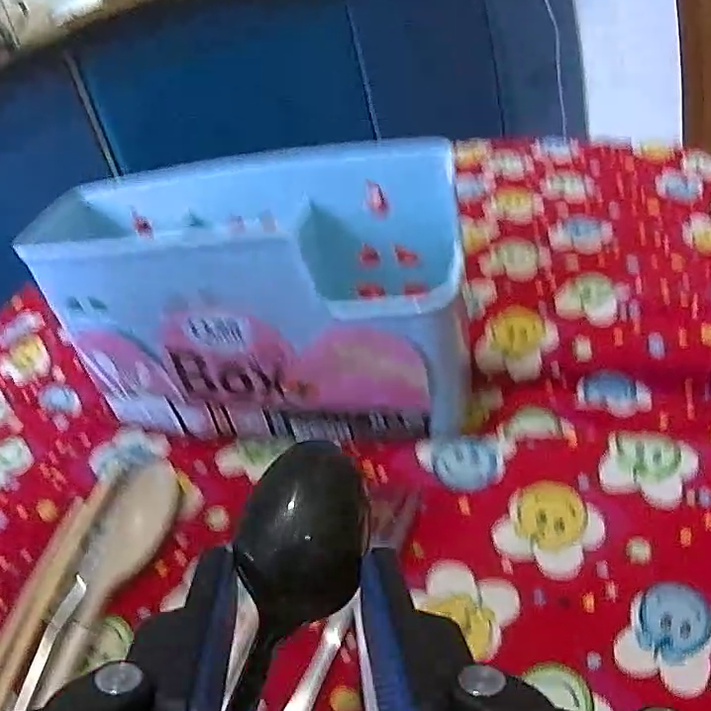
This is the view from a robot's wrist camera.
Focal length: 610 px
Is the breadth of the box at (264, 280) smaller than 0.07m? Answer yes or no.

no

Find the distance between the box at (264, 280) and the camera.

Around 21.4cm.

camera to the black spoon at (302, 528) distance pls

Roughly 11.7cm from the viewpoint.

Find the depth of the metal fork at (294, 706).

Around 17.5cm.

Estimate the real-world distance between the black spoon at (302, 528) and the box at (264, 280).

Just about 12.0cm.

